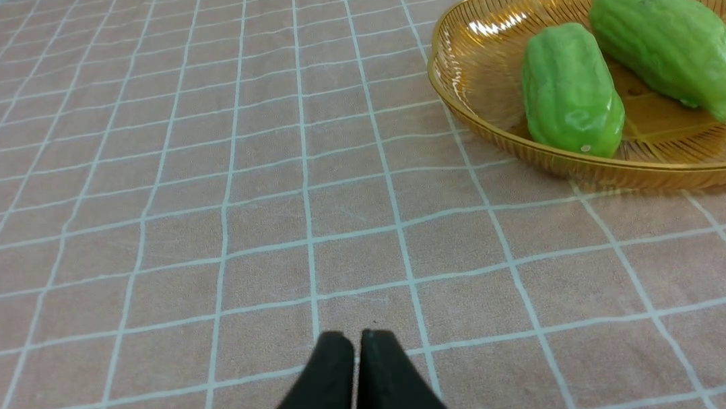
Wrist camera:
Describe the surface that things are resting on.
They are on a greyish surface with a pattern of pale blue grid lines.
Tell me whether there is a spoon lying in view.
No, there is no spoon in view.
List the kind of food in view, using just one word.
Vegetables
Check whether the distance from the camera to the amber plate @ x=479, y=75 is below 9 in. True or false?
False
